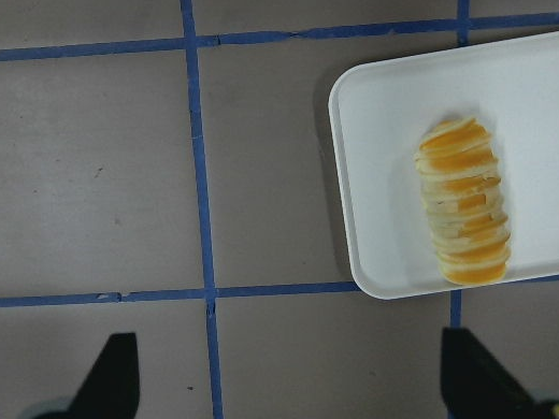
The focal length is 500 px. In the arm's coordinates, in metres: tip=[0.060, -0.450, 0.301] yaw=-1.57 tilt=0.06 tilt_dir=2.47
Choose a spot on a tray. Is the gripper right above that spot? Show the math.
Tray: pixel (387, 215)
Going straight down, the gripper lands at: (276, 177)
Gap right in the image ≈ 0.104 m
Gap up in the image ≈ -0.038 m
Image right, in the arm's axes = (cos(yaw), sin(yaw)) = (cos(-1.57), sin(-1.57)) = (0.001, -1.000)
Image up, in the arm's axes = (-sin(yaw), cos(yaw)) = (1.000, 0.001)
Move = gap right × image right + gap up × image up = 0.104 × (0.001, -1.000) + (-0.038) × (1.000, 0.001) = (-0.038, -0.104) m
Goal = tip + move = (0.060, -0.450) + (-0.038, -0.104) = (0.022, -0.554) m
Length of the move = √((-0.038)² + (-0.104)²) = 0.111 m
Lined up (within 0.02 m)? 0.111 ≥ 0.02, so no
